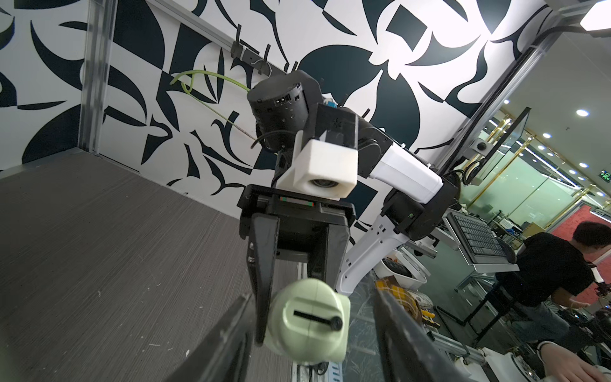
How far does the spot at (x=311, y=206) lie from the point of view of this shot in centimeters?
=> 18.7 cm from the camera.
I want to know how far the spot at (x=533, y=53) is from the camera. Report lengths in centimeters.
=> I'd say 57.8 cm.
The spot at (x=250, y=365) — depth in centimeters?
=> Estimated at 42.7 cm.
Say whether the spot at (x=265, y=141) sits closer to the lens than the spot at (x=305, y=50) does.
=> Yes.
What's the camera depth reading for the spot at (x=122, y=312) in centimeters?
=> I'd estimate 39.0 cm.
From this vantage point, how far off is the spot at (x=159, y=225) in centimeters?
=> The camera is 56.7 cm from the spot at (x=159, y=225).
How far is it from the spot at (x=122, y=312) over to the spot at (x=159, y=225) in centimeters?
=> It's about 22.0 cm.
